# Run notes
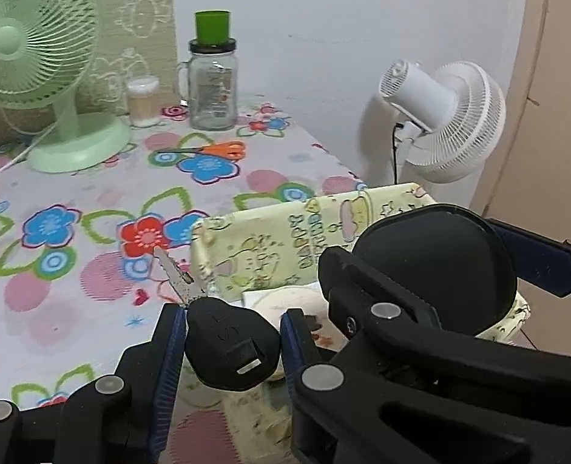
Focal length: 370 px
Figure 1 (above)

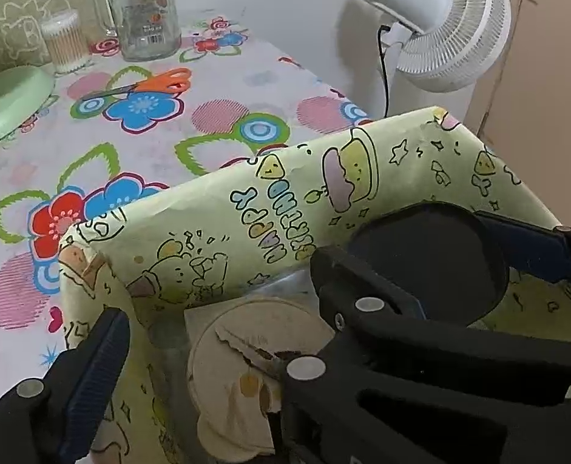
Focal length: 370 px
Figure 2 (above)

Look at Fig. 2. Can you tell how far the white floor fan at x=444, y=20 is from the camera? 53.7 cm
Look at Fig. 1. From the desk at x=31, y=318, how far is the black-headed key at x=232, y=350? 26.9 cm
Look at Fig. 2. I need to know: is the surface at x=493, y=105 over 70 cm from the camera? Yes
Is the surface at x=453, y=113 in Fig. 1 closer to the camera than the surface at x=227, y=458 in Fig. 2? No
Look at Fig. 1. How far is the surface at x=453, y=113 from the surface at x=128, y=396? 80.1 cm
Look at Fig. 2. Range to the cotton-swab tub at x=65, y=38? 36.8 cm
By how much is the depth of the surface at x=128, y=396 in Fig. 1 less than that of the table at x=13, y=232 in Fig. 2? 17.3 cm
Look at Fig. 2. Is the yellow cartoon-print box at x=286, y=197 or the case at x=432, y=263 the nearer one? The case
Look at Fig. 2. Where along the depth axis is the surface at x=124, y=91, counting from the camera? 36.2 cm
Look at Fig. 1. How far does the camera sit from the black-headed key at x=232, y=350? 11.5 cm
